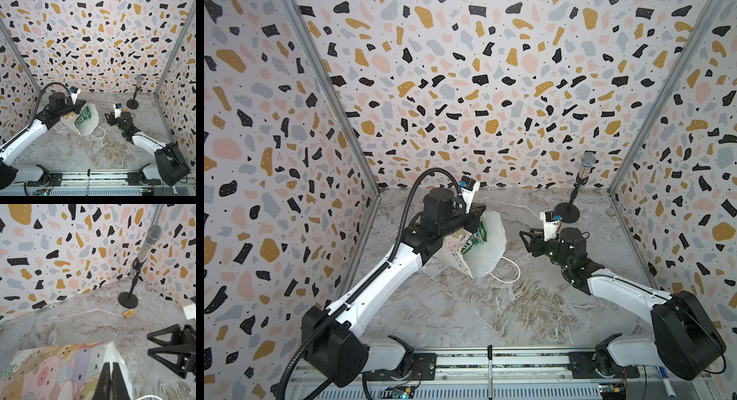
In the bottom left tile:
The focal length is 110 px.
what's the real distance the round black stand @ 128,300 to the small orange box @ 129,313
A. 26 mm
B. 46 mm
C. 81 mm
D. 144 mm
C
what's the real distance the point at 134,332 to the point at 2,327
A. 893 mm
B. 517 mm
B
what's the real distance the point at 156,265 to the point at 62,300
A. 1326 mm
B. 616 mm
B
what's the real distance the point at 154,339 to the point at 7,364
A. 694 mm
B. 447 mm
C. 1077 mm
B
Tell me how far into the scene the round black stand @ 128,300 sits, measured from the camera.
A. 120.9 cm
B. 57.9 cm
B
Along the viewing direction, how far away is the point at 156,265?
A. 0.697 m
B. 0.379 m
A
